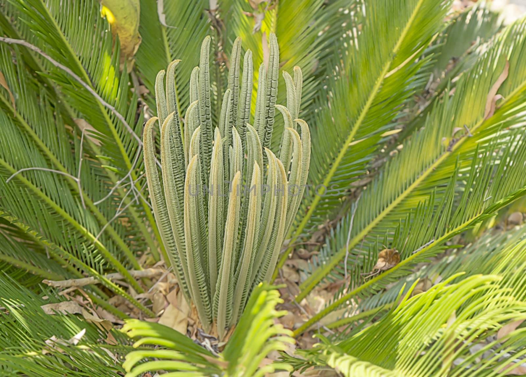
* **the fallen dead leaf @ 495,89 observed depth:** 36.8 inches
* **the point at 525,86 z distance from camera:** 36.4 inches
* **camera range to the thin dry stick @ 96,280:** 37.2 inches
